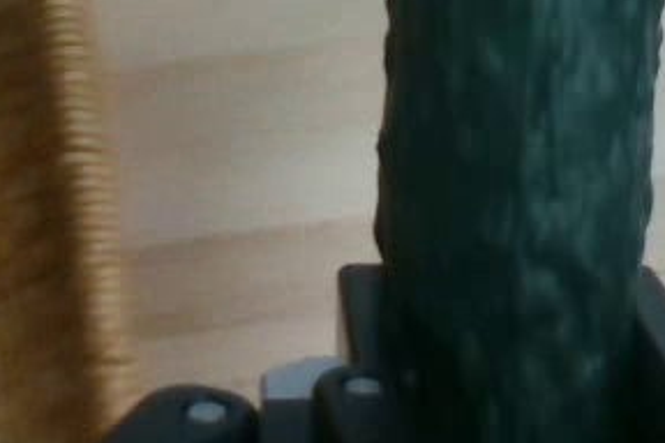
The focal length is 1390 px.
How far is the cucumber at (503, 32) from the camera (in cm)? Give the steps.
Actual size ≈ 3.0 cm
Endpoints: (389, 22), (660, 47)
Size in the image = √((660 - 389)² + (47 - 22)²) = 272 px
Distance = focal length × actual size / size in the image = 1390 × 3.0 / 272 = 15.3 cm
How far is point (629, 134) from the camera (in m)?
0.15
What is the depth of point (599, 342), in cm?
14.8
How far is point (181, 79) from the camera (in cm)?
37.1
